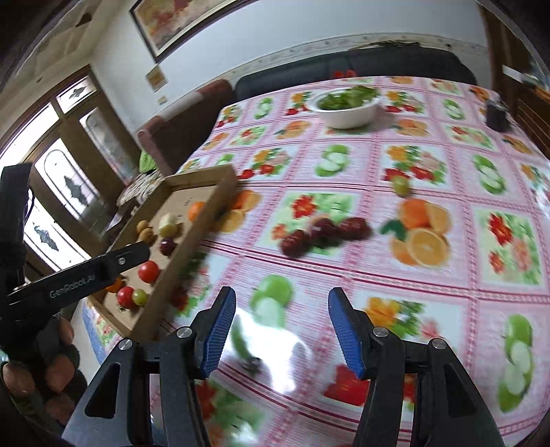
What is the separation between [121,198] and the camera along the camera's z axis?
6.820 ft

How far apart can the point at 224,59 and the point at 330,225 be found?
2066 mm

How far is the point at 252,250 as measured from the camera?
0.242m

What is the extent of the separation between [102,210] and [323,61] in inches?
126.82

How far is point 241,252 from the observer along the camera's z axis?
0.246 m

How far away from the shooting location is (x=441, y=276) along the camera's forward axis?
14.5 cm

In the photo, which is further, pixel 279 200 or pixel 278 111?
pixel 278 111

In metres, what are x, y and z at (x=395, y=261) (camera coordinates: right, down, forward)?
(0.104, 0.023, 0.172)

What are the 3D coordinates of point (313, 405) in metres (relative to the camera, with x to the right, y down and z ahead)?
(0.024, 0.123, 0.118)

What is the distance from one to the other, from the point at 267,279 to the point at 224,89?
193.9 cm

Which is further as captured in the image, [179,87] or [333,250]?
[179,87]

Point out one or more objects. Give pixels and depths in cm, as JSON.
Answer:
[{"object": "green fruit", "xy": [140, 296], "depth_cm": 22.6}]

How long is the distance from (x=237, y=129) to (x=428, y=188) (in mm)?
501

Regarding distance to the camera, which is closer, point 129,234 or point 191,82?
point 129,234

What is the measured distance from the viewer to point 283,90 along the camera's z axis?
0.502 metres

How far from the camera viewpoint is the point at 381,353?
0.063 metres

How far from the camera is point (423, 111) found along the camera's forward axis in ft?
1.039

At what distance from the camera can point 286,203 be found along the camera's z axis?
275 mm
